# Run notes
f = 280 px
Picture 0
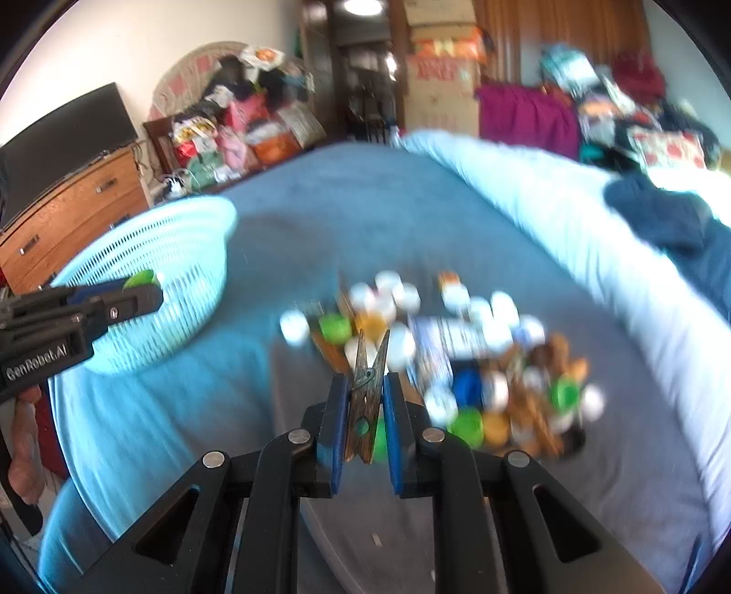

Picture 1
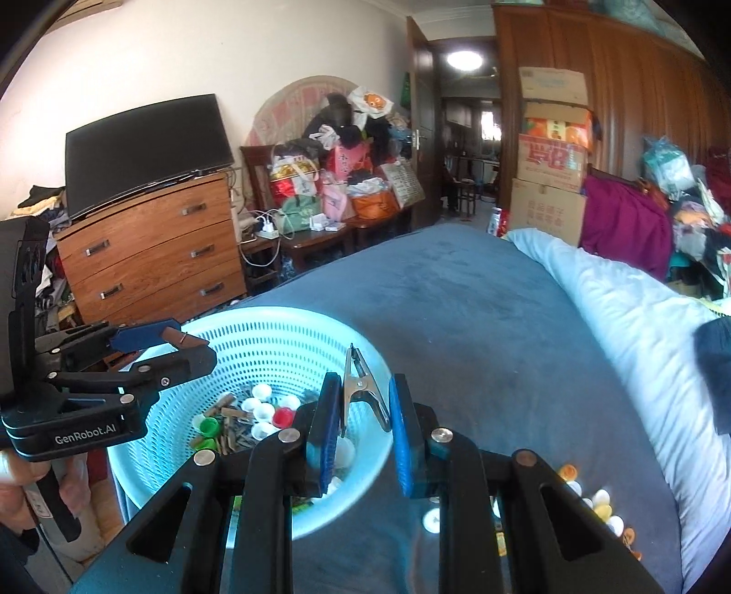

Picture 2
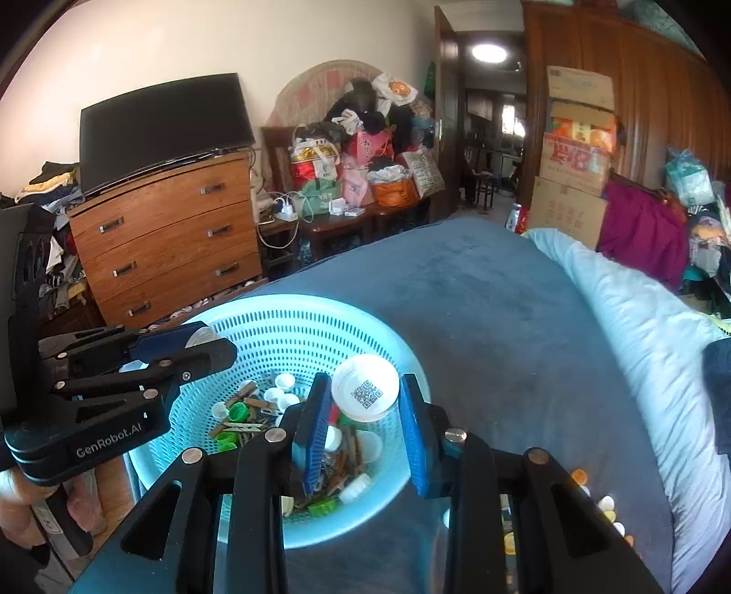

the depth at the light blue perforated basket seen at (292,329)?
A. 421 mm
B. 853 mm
A
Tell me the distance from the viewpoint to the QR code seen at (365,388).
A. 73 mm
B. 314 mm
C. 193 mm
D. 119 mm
D
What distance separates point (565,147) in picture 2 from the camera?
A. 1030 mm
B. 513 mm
A
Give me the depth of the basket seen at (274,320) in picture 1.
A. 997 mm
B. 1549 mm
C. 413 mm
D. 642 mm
C
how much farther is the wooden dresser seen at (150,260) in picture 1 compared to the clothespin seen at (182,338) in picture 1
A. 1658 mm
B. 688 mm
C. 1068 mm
B
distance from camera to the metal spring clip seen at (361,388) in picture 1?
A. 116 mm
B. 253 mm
A
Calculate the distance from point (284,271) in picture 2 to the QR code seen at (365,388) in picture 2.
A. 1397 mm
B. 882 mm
A
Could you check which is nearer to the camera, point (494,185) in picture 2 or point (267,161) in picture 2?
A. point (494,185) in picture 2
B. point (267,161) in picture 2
B
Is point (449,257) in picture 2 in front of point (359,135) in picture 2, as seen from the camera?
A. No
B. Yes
B
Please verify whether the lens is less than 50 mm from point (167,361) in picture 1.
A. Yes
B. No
B
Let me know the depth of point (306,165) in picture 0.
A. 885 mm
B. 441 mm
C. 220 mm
A
